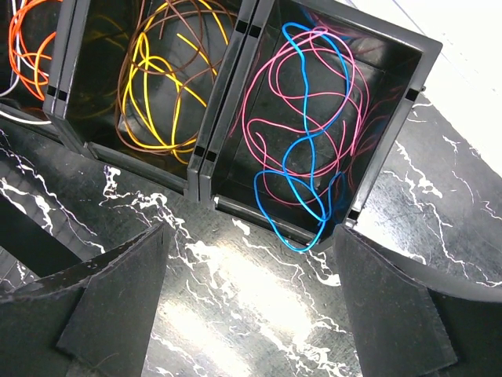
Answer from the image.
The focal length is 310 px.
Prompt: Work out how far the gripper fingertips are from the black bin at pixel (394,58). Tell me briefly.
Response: About 17.3 centimeters.

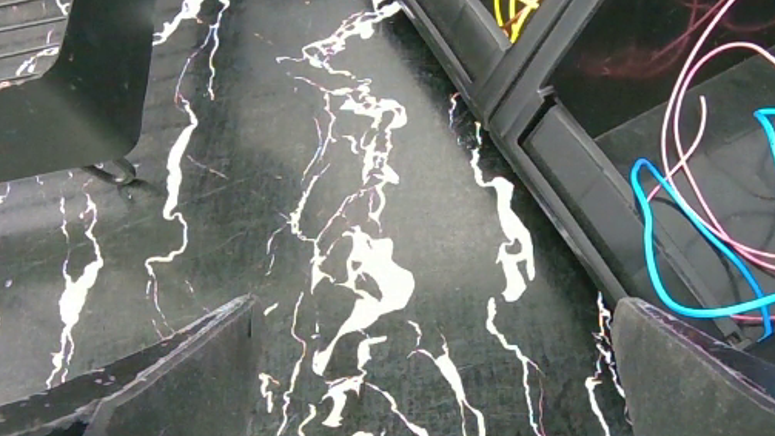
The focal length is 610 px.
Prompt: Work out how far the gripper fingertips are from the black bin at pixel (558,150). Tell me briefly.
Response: About 7.8 centimeters.

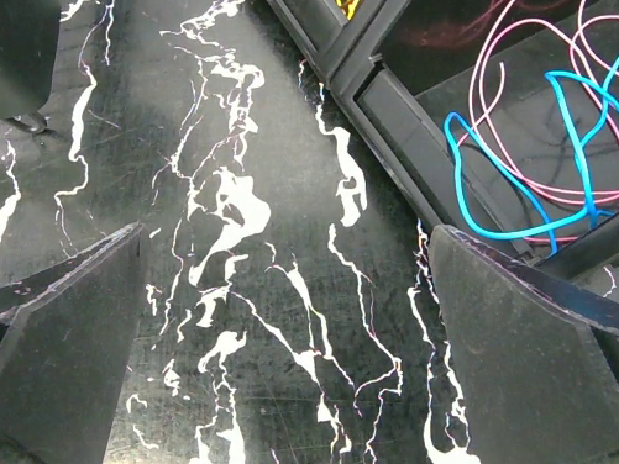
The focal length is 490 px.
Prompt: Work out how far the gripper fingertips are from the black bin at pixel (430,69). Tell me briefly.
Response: About 12.3 centimeters.

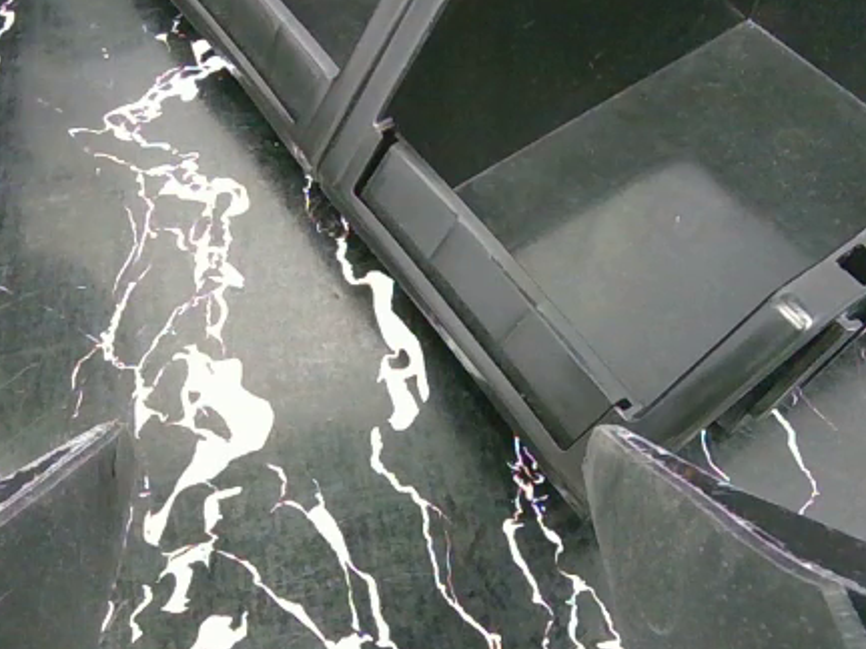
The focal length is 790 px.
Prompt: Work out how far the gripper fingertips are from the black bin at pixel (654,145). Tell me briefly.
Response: About 16.6 centimeters.

